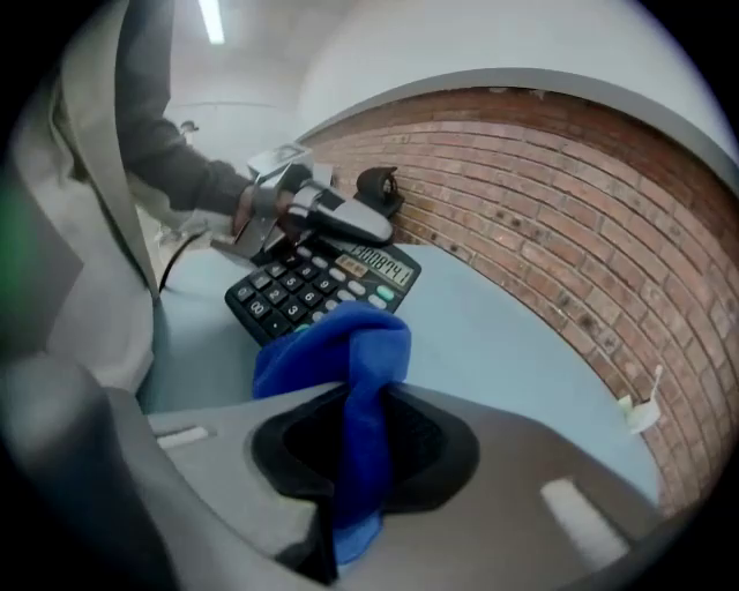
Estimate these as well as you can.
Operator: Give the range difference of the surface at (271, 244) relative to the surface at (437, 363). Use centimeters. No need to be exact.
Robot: -7 cm.
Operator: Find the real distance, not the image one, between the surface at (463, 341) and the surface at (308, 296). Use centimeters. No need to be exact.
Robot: 26 cm.
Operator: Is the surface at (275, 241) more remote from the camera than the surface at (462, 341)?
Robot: Nope.
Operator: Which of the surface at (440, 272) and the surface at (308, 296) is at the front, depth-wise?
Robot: The surface at (308, 296).
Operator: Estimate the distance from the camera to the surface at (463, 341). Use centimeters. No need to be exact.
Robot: 27 cm.
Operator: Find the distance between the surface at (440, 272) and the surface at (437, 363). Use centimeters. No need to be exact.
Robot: 32 cm.
